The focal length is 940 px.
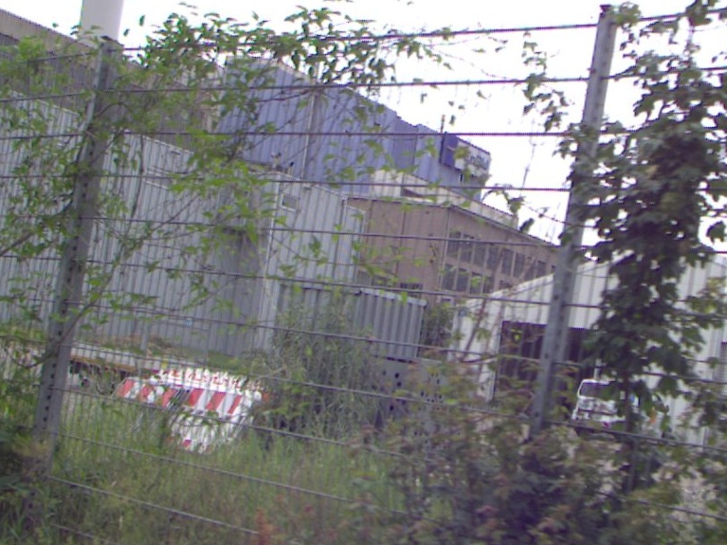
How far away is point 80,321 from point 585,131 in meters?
2.42

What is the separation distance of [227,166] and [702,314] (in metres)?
2.13

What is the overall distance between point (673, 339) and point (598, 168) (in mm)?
653

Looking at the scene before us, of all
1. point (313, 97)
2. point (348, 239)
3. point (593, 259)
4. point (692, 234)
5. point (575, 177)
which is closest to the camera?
point (692, 234)

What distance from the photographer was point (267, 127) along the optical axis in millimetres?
4109

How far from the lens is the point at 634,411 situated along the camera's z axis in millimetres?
3074

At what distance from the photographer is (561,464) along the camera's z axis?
9.90ft

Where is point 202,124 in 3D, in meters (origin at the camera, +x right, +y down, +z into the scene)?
(-0.74, -0.65, 4.49)

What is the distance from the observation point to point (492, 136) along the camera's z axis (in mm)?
3353

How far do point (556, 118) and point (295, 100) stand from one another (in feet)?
4.61

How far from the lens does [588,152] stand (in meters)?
3.05

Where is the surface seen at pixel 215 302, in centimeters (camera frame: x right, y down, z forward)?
(-62, 13, 405)

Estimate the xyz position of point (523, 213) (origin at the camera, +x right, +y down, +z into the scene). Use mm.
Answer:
(590, -206, 3422)

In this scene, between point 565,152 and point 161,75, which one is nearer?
point 565,152

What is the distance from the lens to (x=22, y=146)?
16.5 ft

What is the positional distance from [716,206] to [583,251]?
0.46 meters

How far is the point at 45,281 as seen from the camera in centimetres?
437

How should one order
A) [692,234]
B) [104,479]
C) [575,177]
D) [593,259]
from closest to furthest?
[692,234] < [593,259] < [575,177] < [104,479]

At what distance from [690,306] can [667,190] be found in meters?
0.40

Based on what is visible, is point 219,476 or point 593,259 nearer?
point 593,259

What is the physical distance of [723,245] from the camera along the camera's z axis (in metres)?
2.93

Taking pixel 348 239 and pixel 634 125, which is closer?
pixel 634 125

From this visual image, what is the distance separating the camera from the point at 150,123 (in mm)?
4448
